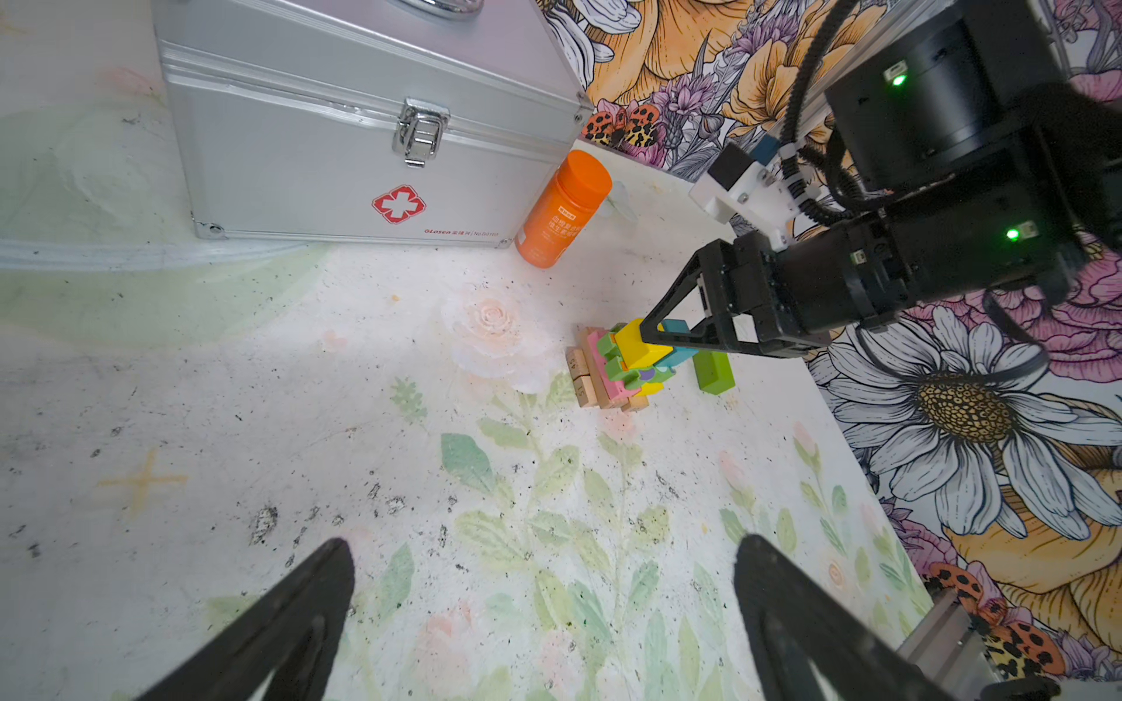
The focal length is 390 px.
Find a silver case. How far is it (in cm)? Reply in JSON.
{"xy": [294, 81], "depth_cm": 21.0}
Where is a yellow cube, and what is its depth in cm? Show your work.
Location: (640, 354)
Edge pixels: (626, 325), (654, 363)
Size in the image = sqrt((654 - 626)^2 + (363 - 325)^2) = 47 px
Physical size ≈ 3.7 cm
Depth = focal length * physical size / size in the image = 390 * 3.7 / 47 = 30.7 cm
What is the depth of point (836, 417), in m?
0.690
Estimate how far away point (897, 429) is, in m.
0.621
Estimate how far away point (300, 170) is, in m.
0.256
